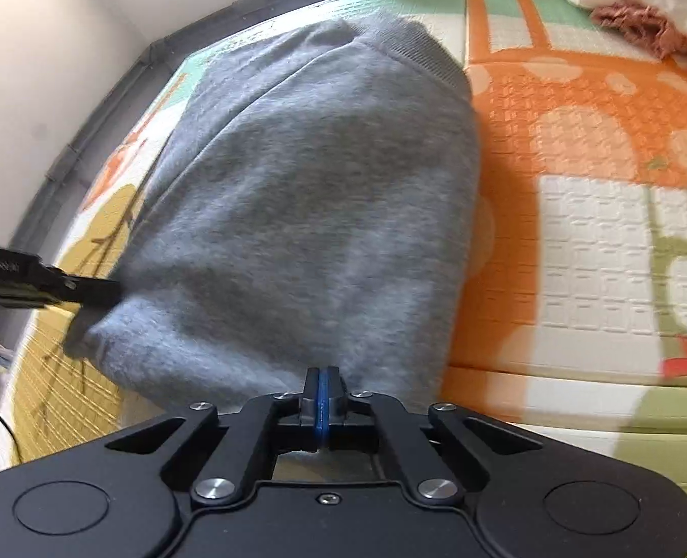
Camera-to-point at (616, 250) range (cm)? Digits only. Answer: 20.0
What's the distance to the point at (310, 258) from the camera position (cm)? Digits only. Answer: 19.5
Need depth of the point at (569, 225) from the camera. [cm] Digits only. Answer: 22.2
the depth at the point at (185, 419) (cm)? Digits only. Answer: 7.9
